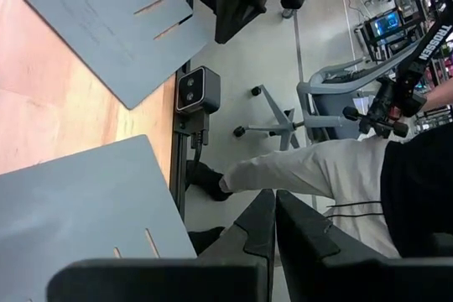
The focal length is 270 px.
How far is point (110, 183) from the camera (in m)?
0.243
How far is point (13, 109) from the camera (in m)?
0.202
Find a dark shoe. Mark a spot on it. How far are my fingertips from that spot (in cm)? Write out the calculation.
Where the fingertips would meet: at (275, 201), depth ≈ 11.0 cm
Dark shoe: at (203, 177), depth ≈ 131.9 cm
Ahead = object depth − fingertip depth = 131.9 − 11.0 = 120.9 cm
Right of the fingertips ≈ -23.5 cm
Down from the fingertips ≈ 9.6 cm
Straight-line distance = √(ahead² + right² + down²) = √(120.9² + (-23.5)² + 9.6²) = 123.5 cm
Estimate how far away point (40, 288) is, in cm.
19.1
